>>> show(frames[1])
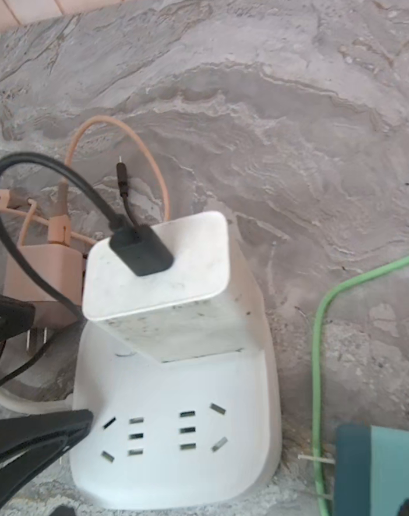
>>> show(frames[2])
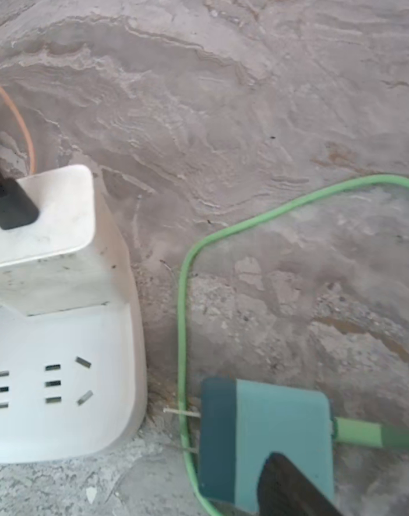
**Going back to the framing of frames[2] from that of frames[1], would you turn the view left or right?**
right

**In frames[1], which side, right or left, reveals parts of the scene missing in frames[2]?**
left

